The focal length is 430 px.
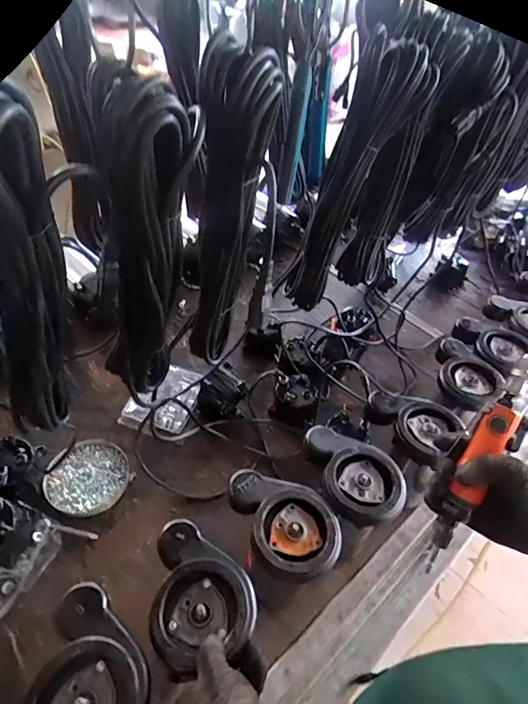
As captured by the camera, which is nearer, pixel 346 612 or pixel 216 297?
pixel 216 297

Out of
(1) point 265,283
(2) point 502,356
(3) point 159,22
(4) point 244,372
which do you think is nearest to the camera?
(1) point 265,283

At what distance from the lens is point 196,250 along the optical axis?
469mm

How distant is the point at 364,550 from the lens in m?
0.73

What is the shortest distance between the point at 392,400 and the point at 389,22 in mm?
529

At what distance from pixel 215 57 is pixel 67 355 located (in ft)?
2.46

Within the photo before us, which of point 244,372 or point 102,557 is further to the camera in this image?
point 244,372

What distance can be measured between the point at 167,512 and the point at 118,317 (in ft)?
1.53

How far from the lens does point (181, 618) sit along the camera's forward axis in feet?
1.67

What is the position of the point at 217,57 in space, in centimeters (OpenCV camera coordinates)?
(-3.6, -22.9, 33.6)

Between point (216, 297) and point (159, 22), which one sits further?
point (159, 22)

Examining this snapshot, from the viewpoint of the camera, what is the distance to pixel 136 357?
0.47m

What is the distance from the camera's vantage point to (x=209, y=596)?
523mm

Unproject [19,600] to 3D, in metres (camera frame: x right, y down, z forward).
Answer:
(-0.367, 0.374, 0.650)

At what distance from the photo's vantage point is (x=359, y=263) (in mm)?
685

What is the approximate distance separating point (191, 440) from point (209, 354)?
33.7cm

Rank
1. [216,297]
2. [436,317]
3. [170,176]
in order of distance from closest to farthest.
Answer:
[170,176], [216,297], [436,317]

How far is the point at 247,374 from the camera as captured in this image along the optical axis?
101.7cm

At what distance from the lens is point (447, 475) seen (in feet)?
1.65

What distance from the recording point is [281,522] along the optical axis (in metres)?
0.59

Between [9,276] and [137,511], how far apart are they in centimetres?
54.9

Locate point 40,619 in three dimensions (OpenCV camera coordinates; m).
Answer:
(-0.327, 0.392, 0.634)

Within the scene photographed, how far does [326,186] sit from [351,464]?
396mm
